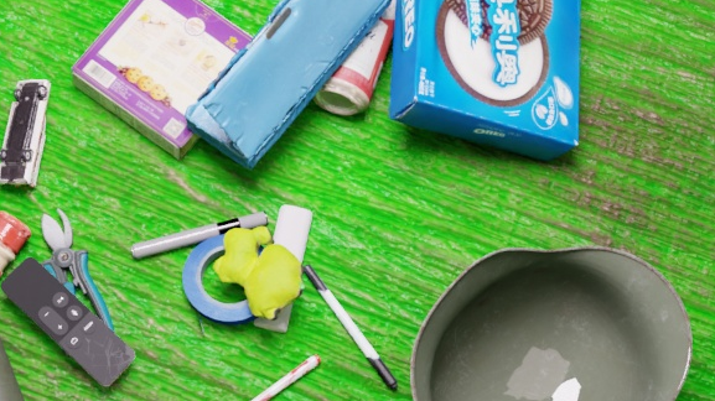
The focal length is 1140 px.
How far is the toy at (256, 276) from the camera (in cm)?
110.0
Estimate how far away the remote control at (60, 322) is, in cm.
110.3
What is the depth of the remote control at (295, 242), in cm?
114.5
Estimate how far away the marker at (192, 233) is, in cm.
114.8
